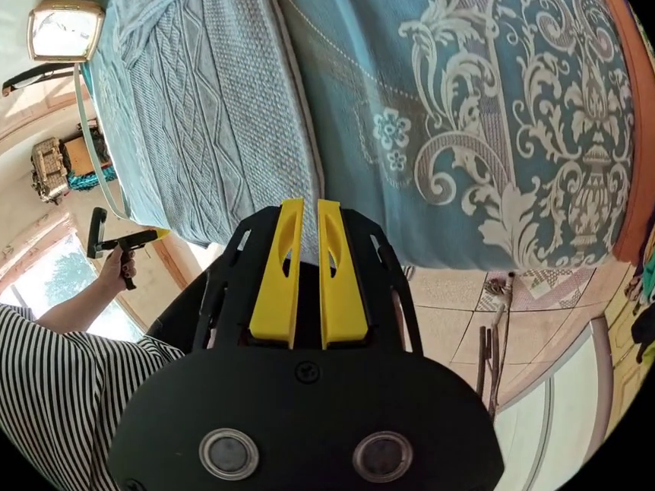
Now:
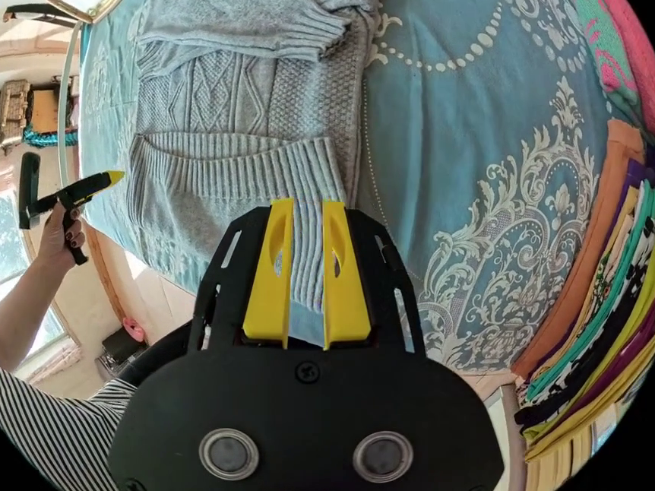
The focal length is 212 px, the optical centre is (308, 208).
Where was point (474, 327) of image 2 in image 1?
[540, 168]
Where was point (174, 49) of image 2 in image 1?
[140, 30]
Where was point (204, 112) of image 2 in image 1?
[169, 57]
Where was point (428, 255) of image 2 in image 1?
[406, 58]
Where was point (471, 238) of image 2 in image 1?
[449, 13]
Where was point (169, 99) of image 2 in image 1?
[149, 68]
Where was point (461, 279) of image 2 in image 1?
[476, 79]
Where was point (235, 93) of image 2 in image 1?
[182, 28]
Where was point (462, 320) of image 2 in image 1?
[514, 156]
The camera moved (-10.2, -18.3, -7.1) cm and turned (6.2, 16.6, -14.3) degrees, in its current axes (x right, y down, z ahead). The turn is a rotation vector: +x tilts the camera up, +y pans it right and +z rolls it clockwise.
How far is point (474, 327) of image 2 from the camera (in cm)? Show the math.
Match in image 1: (540, 168)
Lens distortion: too large to triangulate
Estimated depth ≈ 27.9 cm
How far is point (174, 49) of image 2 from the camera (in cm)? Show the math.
Match in image 1: (140, 30)
Lens distortion: too large to triangulate
Estimated depth ≈ 32.3 cm
